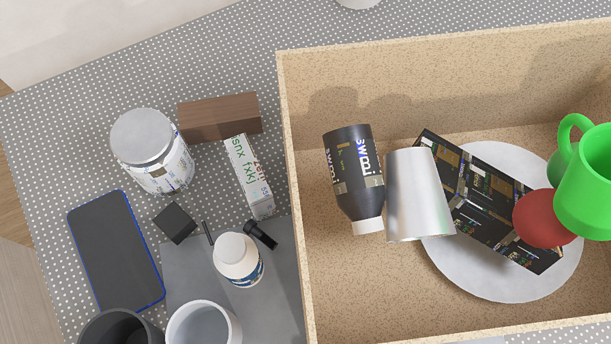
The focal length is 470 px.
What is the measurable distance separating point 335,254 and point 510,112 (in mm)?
286

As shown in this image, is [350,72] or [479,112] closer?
[350,72]

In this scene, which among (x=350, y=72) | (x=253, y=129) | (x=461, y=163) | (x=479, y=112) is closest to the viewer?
(x=350, y=72)

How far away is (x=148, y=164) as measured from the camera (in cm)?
50.7

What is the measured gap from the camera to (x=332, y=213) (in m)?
0.590

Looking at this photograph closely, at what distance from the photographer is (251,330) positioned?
54.2cm

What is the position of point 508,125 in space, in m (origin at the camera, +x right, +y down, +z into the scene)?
(0.273, -0.063, 0.628)

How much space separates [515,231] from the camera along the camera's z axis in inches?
18.75

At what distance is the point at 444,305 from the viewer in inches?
21.66

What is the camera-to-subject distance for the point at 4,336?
0.844 meters

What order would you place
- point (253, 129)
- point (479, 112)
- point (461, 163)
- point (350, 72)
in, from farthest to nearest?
point (253, 129) > point (479, 112) > point (461, 163) > point (350, 72)

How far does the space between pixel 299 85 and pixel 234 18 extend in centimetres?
29.4

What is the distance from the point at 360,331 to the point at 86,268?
0.333m

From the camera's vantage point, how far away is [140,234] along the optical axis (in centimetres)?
57.4

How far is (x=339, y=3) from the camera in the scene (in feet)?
2.328

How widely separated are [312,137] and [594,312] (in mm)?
392

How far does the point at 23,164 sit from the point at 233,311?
344mm

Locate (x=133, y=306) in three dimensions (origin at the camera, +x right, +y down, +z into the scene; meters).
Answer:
(-0.200, 0.157, 0.543)

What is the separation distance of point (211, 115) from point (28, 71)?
1.356 ft

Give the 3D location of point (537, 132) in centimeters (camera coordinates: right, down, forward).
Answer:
(31.4, -5.4, 63.2)

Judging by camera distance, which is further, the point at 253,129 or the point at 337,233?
the point at 253,129

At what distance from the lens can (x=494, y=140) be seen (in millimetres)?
627
